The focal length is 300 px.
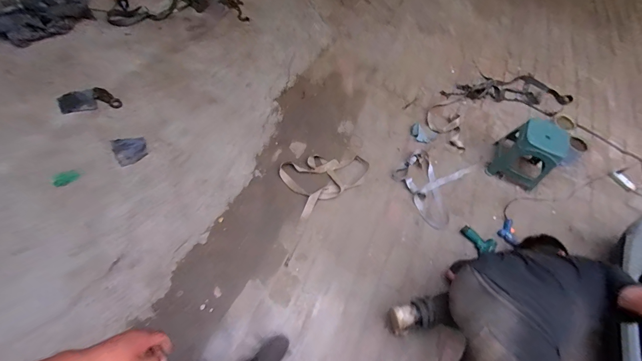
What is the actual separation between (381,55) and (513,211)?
5.151ft

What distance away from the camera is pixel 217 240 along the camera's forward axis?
1.55 meters

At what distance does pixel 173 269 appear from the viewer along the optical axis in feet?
4.71

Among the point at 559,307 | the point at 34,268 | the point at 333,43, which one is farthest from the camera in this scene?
the point at 333,43

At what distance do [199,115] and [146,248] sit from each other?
938 mm

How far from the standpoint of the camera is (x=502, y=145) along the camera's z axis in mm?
1919

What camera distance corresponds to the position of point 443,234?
1706mm

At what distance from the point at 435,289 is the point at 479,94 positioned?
152.2 centimetres

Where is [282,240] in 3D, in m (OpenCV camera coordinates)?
(-0.206, 0.320, 1.580)

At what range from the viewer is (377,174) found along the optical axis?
1.86 metres

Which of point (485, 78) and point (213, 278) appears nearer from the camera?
point (213, 278)

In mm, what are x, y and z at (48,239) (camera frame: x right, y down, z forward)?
(-1249, 270, 1355)

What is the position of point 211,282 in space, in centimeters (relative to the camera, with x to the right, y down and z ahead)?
(-53.3, 49.8, 144.0)

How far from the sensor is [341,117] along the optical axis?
2.11 m

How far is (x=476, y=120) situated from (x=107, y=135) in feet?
7.89

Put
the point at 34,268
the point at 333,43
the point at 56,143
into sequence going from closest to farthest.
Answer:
the point at 34,268
the point at 56,143
the point at 333,43

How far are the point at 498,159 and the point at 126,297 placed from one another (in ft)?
7.15

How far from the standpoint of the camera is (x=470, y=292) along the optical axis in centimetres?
107.1

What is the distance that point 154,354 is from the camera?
1.814 ft

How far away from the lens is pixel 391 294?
4.948 ft

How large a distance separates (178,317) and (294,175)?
939 mm

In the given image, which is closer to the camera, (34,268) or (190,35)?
(34,268)

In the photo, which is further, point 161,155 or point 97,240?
point 161,155
